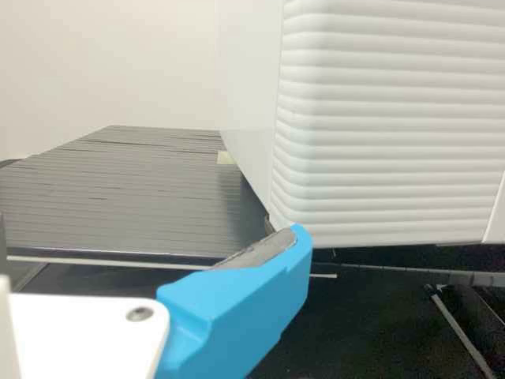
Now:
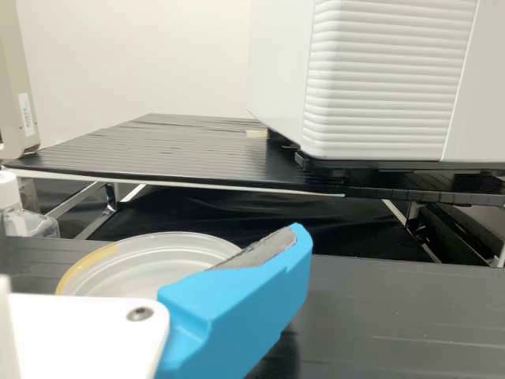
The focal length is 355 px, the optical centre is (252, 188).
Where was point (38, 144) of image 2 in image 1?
out of view
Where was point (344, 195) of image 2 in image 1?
[336, 276]
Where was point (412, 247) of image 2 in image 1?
[419, 298]
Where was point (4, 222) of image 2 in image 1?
out of view
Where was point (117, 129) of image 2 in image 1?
[57, 154]
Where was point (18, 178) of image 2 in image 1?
out of view
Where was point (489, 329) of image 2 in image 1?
out of view
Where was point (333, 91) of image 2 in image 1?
[314, 149]
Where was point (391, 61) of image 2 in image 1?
[410, 100]
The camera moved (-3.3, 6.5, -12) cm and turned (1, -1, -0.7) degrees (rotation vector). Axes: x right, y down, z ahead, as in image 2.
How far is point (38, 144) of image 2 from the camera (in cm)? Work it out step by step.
Same point in image 1: out of view, so can't triangulate
Estimated depth ≈ 44.0 cm
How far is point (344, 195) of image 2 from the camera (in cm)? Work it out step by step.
Same point in image 1: (336, 276)
Lens distortion: small
Corrected for the turn = (336, 276) rotated by (-1, 1, 0.7) degrees = (342, 284)
Parallax in y = 284 − 195 = 89 px
Pixels from centre = 284 − 188 = 96 px
Depth = (focal length × move down − pixels from centre × move ahead) / parallax = (355 × 6.5 − 96 × (-12)) / 89 = (2307.5 − (-1152)) / 89 = 3459.5 / 89 = 38.9 cm
